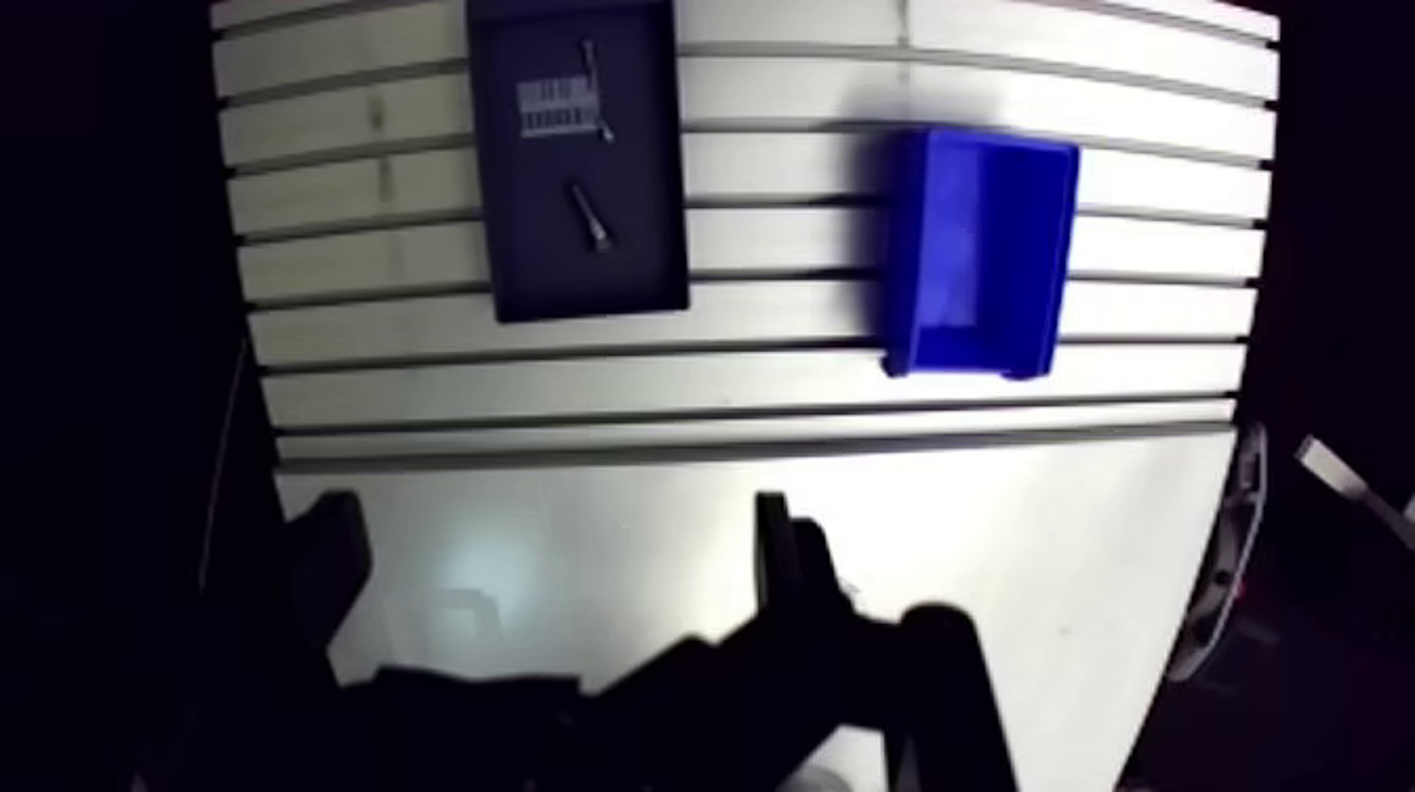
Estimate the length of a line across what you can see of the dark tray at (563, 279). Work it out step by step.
Physical size ≈ 12.6 cm
Edges: (479, 162), (679, 149)
Apparent size = √((679 − 479)² + (162 − 149)²) = 200 px
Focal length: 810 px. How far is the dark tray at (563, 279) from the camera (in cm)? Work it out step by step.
Depth = focal length × physical size ÷ apparent size = 810 × 12.6 ÷ 200 = 51.0 cm
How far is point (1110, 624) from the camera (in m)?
0.660
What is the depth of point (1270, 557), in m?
1.843
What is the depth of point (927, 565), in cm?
61.7
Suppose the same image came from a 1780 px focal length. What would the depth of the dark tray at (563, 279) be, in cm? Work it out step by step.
Depth = focal length × physical size ÷ apparent size = 1780 × 12.6 ÷ 200 = 112.1 cm
